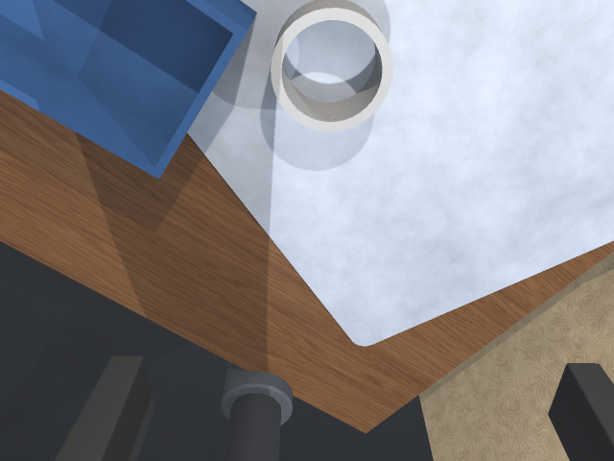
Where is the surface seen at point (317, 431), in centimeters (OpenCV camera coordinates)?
(3.4, 67.7, 170.7)

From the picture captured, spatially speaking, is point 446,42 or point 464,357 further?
point 464,357

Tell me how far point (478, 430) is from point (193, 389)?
107.5cm

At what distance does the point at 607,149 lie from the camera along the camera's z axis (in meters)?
0.465

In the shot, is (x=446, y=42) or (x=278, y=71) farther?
(x=446, y=42)

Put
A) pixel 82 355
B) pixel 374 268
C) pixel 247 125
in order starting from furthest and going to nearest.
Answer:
pixel 82 355 > pixel 374 268 > pixel 247 125

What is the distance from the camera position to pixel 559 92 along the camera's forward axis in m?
0.438

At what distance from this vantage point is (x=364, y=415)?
672mm

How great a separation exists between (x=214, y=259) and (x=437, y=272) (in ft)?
0.782

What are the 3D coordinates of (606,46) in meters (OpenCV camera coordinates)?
(0.246, -0.151, 0.417)

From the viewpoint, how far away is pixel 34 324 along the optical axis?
1452 millimetres

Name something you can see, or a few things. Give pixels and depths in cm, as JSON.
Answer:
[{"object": "bin", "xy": [120, 66], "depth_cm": 42.5}]

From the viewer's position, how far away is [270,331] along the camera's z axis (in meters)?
0.593

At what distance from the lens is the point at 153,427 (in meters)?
1.700

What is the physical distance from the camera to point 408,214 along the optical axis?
0.504 metres

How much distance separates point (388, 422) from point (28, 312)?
1.155 meters

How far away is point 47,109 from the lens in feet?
1.226

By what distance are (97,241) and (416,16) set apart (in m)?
0.375
